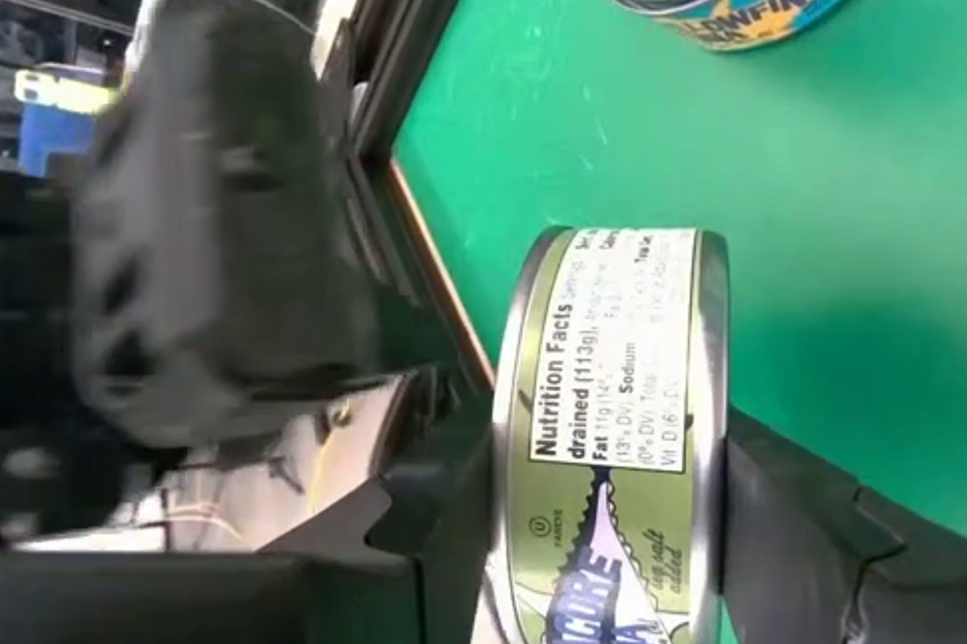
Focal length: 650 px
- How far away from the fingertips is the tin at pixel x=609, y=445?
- 2.2 centimeters
